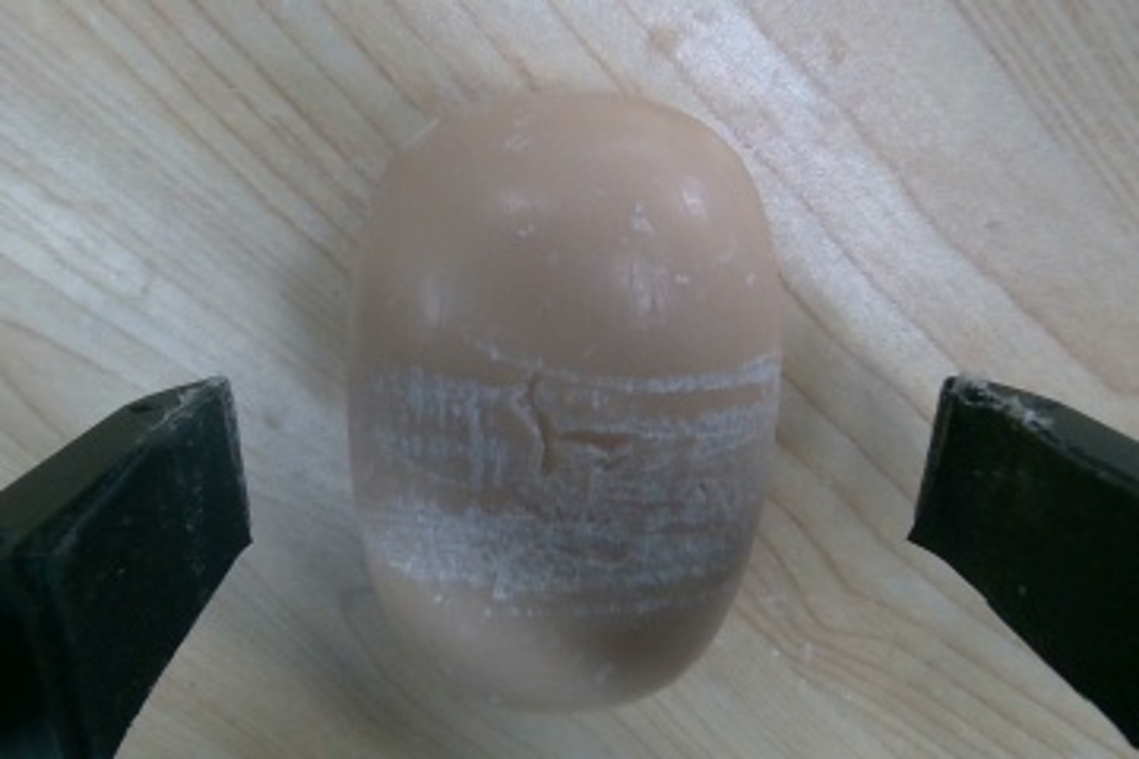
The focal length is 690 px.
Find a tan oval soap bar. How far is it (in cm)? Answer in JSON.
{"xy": [571, 298], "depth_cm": 7.2}
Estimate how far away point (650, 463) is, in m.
0.076
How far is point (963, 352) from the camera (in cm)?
10.8
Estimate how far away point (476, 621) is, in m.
0.083
